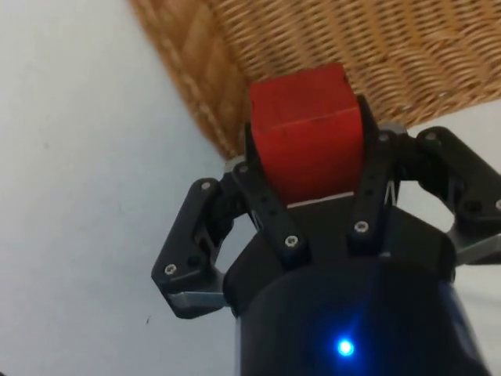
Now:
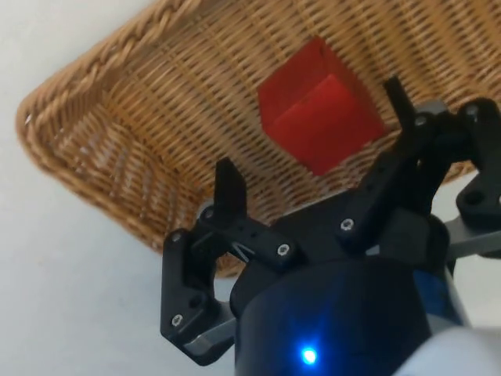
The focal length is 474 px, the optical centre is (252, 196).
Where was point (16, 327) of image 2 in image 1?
out of view
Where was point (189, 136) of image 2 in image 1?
[256, 11]
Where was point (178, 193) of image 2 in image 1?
[229, 73]
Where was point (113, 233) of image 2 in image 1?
[137, 119]
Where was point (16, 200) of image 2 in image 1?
[47, 56]
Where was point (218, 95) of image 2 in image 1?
out of view
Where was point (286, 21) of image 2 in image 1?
out of view
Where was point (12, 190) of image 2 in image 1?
[46, 43]
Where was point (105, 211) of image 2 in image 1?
[166, 59]
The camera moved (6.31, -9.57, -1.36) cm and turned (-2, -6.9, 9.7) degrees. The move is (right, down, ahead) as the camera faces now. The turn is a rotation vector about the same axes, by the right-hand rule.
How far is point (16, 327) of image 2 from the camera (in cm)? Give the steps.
Match in image 1: out of view, so can't triangulate
Depth ≈ 49.8 cm
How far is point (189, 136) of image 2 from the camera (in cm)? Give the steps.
Match in image 1: (256, 11)
Lens distortion: small
Without the rotation = (256, 11) rotated by (2, 6.9, -9.7) degrees = (280, -12)
Parallax in y = -12 - 136 = -148 px
Pixels from centre = -12 - 196 = -208 px
Depth = (focal length × move down - pixels from centre × move ahead) / parallax = (474 × (-9.57) - (-208) × (-1.36)) / (-148) = (-4536.18 - 282.88) / (-148) = -4819.06 / (-148) = 32.6 cm
